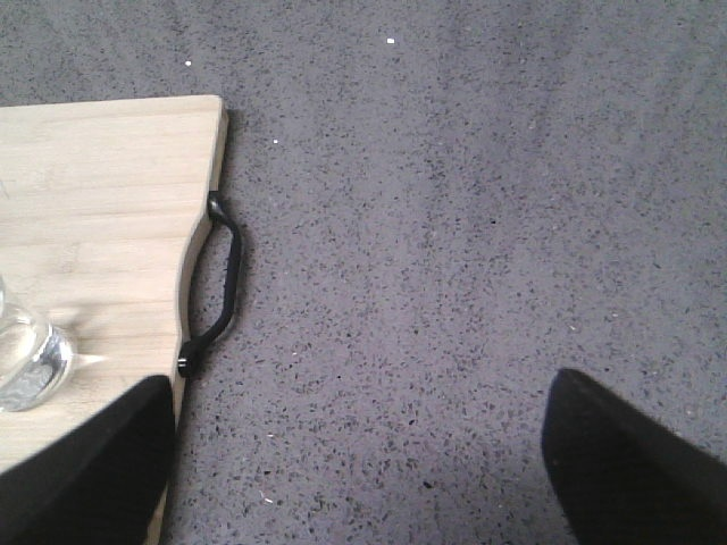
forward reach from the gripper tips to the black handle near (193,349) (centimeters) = 15
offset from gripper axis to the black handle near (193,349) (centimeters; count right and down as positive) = [-8, 7]
